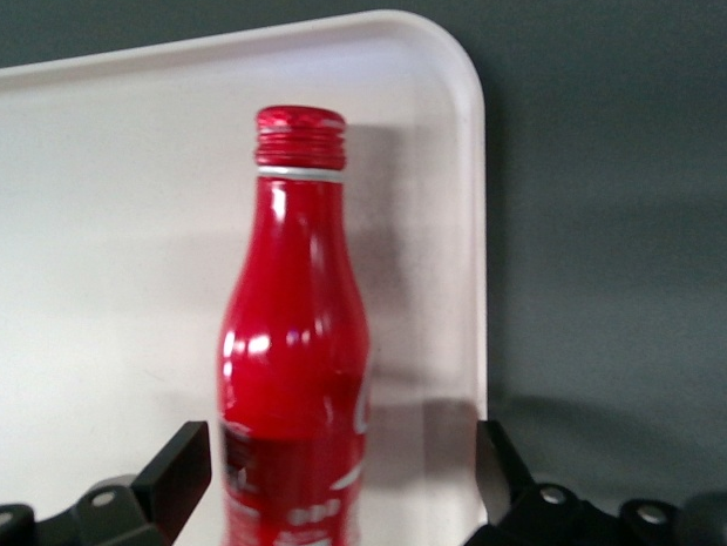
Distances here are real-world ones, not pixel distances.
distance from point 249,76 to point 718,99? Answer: Approximately 164 mm
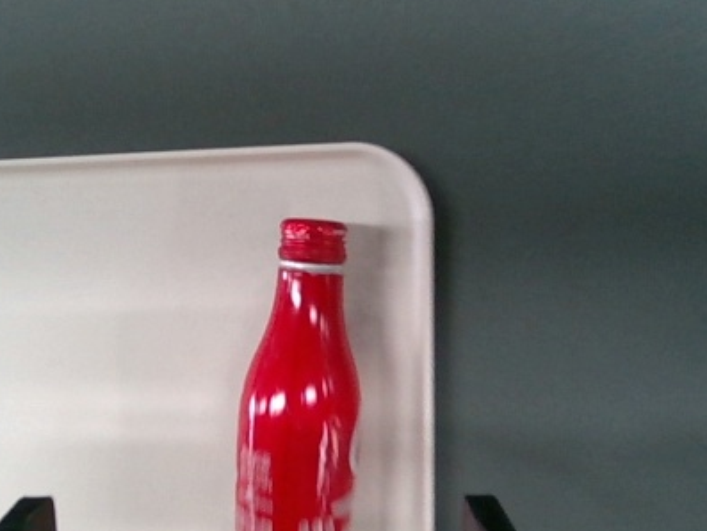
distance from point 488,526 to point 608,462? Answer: Approximately 212 mm
